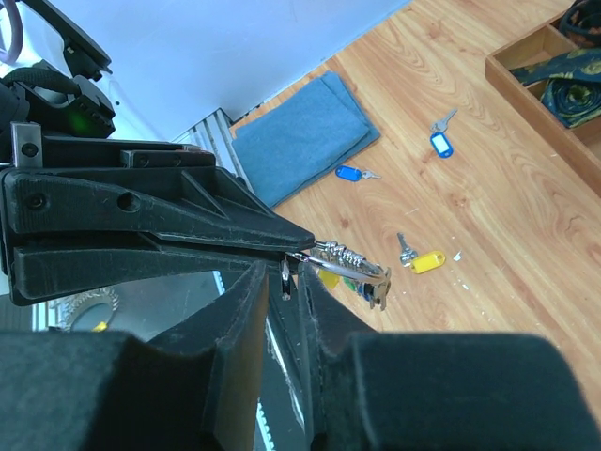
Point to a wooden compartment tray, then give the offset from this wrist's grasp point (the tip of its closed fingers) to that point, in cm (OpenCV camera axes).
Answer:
(525, 89), offset (32.0, -20.3, 34.8)

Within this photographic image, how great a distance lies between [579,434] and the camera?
28 millimetres

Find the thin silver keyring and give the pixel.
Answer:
(352, 259)

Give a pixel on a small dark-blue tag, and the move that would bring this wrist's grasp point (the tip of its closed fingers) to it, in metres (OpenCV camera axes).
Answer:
(348,174), offset (0.092, -0.101, 0.465)

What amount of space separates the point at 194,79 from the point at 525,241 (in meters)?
0.661

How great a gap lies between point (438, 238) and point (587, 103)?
0.823ft

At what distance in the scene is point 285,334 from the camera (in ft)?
1.817

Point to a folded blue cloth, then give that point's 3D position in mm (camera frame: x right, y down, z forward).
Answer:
(300, 136), at (6, -158, 668)

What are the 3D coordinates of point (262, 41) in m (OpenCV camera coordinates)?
(-0.071, -0.365, 0.733)

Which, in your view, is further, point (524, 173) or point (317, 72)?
point (317, 72)

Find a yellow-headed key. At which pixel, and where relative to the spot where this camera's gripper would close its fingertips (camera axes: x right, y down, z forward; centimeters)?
(424, 259), offset (18.4, 3.2, 36.0)

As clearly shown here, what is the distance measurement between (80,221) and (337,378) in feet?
0.471

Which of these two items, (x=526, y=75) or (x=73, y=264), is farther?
(x=526, y=75)

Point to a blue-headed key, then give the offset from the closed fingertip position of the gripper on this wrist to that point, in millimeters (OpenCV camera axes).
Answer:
(439, 144), offset (228, -142, 418)

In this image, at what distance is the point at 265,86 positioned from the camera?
2.691ft

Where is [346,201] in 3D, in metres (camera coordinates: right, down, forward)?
(0.081, -0.035, 0.601)

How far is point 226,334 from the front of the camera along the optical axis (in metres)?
0.076

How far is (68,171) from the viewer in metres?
0.149

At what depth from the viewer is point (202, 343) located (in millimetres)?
69

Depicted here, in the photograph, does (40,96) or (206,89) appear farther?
(206,89)

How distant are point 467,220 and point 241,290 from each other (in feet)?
1.560

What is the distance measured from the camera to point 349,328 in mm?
81

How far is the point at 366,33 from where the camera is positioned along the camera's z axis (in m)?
0.734
